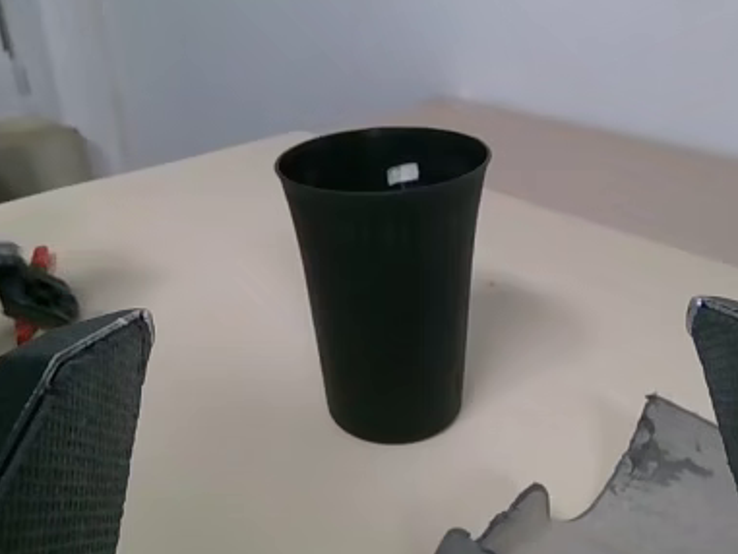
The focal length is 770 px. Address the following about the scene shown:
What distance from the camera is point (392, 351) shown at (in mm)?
295

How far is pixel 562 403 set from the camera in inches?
13.26

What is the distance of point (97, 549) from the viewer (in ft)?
0.257

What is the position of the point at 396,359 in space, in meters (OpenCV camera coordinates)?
(0.011, 0.032, 0.297)

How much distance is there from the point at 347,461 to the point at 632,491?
0.109m

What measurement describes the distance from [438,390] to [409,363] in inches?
0.85

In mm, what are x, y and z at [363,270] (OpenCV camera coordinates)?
(-2, -2, 277)

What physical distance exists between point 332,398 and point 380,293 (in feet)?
0.213

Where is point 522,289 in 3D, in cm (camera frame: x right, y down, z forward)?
(8.6, 0.7, 43.4)

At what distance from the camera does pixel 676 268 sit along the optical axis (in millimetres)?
451

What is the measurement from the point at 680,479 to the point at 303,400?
0.530 ft

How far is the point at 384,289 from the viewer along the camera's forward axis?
28.1 cm

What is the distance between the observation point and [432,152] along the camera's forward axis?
32.8cm

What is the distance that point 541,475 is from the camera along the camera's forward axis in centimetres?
29.6

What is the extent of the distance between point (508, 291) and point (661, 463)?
0.171 meters

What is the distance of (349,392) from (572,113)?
500 millimetres

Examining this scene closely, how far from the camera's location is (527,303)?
419mm

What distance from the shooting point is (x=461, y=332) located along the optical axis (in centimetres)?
31.3
